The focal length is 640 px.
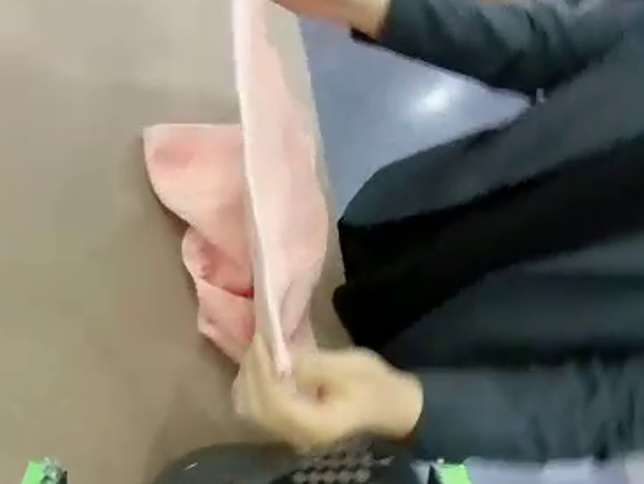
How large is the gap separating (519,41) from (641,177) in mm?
237

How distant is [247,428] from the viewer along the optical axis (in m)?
0.694

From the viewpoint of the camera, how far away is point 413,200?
0.826 m

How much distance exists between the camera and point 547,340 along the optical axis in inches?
24.92

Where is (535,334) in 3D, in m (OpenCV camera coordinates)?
(0.226, 0.093, 0.643)

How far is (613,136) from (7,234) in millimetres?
627

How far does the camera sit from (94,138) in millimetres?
708

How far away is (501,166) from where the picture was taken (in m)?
0.727

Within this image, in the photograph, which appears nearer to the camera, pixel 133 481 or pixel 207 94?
pixel 133 481

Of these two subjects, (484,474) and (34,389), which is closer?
(34,389)

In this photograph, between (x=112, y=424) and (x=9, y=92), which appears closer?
(x=112, y=424)

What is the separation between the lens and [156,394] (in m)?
0.639

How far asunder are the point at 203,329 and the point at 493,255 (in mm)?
331

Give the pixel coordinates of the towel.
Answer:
(254, 198)

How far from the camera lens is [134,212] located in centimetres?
70.5

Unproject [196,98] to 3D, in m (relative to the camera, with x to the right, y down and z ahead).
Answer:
(-0.163, -0.194, 0.831)

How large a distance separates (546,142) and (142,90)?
1.612 ft

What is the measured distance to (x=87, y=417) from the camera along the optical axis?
1.914 feet
